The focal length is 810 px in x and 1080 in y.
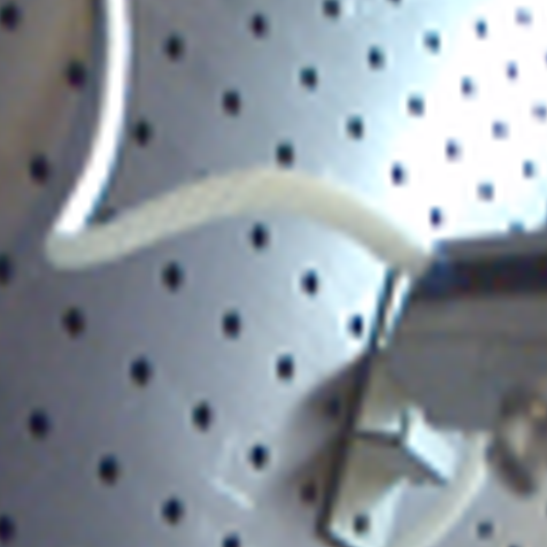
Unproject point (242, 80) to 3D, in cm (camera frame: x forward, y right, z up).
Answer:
(27.0, -1.0, 4.9)

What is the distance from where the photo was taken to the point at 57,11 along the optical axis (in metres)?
0.230

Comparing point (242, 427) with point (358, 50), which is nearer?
point (242, 427)

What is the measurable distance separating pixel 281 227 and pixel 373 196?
0.152 feet

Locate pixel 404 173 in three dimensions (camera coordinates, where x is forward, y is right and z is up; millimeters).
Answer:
(317, 52, 30)

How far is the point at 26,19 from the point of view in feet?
0.736

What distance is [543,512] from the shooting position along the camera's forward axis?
36.8cm

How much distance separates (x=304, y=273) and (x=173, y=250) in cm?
5.6

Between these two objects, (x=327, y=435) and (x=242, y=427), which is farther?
(x=327, y=435)

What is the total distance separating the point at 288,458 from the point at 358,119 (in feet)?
0.324

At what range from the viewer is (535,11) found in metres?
0.379

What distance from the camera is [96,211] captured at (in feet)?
0.777

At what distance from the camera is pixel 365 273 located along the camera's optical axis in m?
0.301

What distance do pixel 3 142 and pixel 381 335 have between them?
0.490 ft

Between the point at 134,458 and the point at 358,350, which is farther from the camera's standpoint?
the point at 358,350

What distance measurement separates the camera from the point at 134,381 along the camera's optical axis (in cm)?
25.3

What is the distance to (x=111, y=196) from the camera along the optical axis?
240mm
